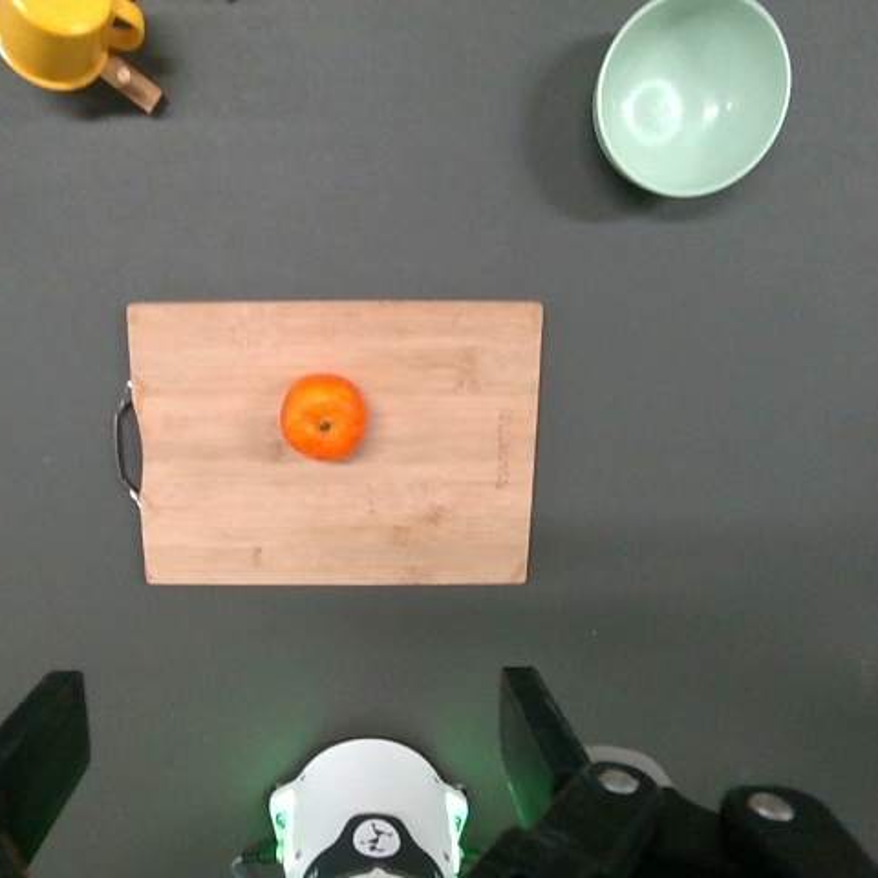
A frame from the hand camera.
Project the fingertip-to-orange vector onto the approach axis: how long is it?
365 millimetres
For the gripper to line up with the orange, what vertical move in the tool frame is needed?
Up: 57 millimetres
